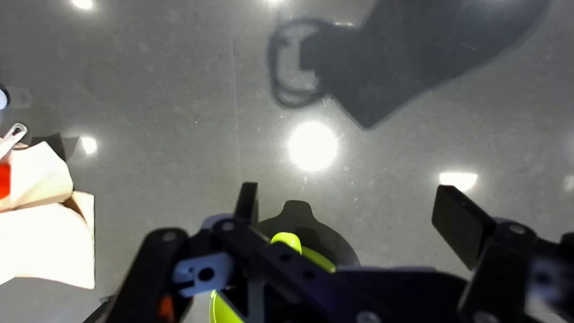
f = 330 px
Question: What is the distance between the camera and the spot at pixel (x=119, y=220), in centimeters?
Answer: 48.6 centimeters

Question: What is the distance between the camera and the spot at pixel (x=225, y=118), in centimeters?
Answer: 42.4 centimeters

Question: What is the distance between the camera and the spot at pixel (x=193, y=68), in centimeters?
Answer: 41.4 centimeters

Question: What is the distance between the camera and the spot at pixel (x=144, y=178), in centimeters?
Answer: 46.2 centimeters

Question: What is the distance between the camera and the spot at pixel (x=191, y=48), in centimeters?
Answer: 40.8 centimeters

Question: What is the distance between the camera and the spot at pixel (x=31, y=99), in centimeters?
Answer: 45.7 centimeters

